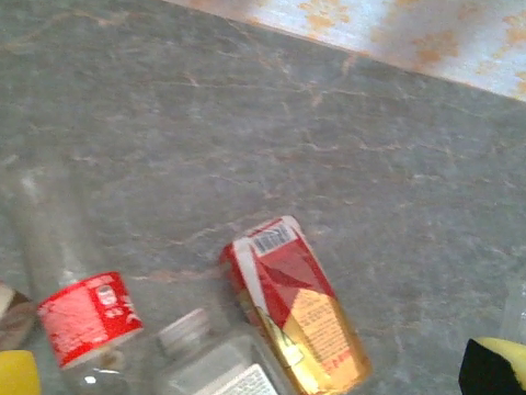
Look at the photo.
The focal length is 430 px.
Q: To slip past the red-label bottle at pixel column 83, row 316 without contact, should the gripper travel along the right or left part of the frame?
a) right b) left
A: a
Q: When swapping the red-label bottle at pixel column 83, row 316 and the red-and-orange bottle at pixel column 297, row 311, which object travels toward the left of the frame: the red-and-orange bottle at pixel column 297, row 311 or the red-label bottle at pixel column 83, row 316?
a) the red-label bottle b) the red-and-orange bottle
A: b
